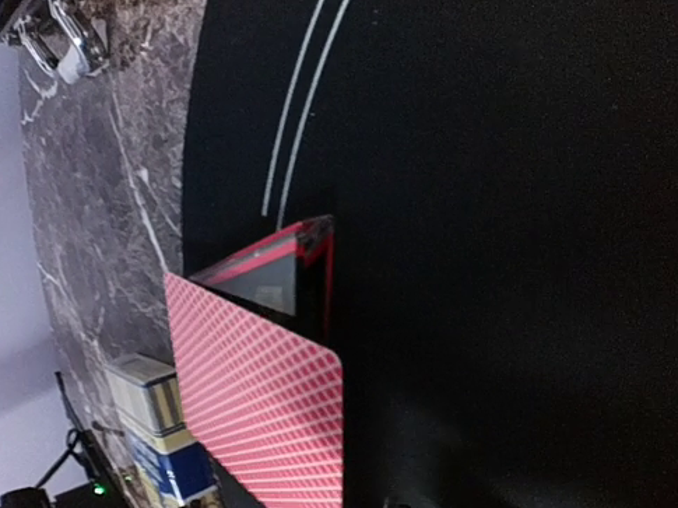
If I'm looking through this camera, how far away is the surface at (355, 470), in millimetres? Approximately 116 millimetres.
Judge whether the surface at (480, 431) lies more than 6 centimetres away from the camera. Yes.
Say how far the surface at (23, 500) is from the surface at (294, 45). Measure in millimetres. Straight line: 502 millimetres.
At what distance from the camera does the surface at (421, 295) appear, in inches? Depth: 4 inches.
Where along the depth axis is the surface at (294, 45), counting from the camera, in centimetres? 10 centimetres.
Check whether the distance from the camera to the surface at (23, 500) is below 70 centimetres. Yes.
